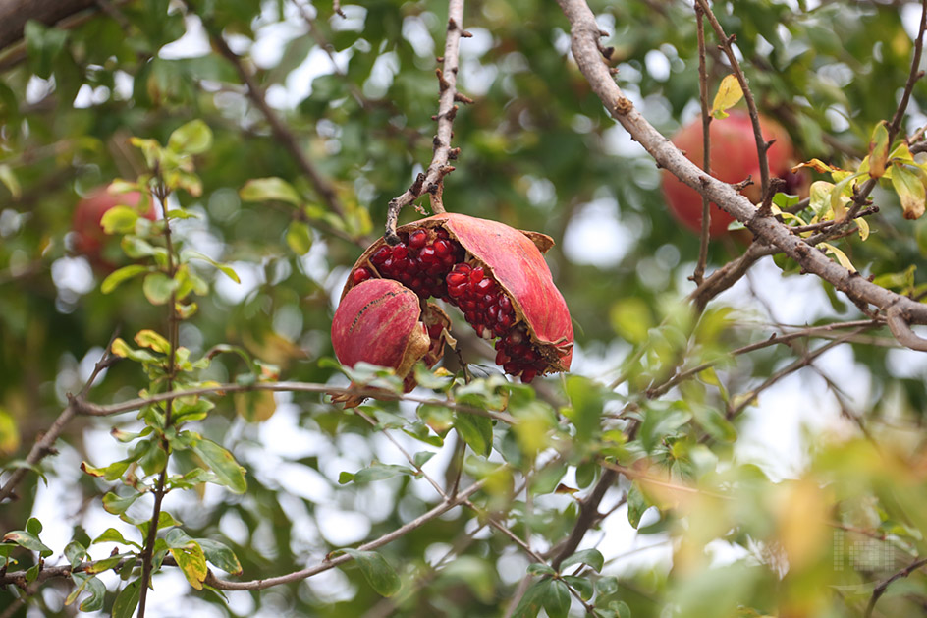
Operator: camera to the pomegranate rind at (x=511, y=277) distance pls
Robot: The z-distance from the camera to the pomegranate rind at (x=511, y=277) is 21.8 inches.
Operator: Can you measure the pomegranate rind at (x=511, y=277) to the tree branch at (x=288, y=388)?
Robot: The estimated distance from the tree branch at (x=288, y=388) to the pomegranate rind at (x=511, y=277) is 4.8 inches.
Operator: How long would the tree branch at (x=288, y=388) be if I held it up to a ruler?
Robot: The overall length of the tree branch at (x=288, y=388) works out to 6.6 inches.
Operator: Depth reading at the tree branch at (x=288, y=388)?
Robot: The distance between the lens and the tree branch at (x=288, y=388) is 18.9 inches.
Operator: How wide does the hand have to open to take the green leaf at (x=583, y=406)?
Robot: To grasp the green leaf at (x=583, y=406), the gripper must open about 0.6 inches.
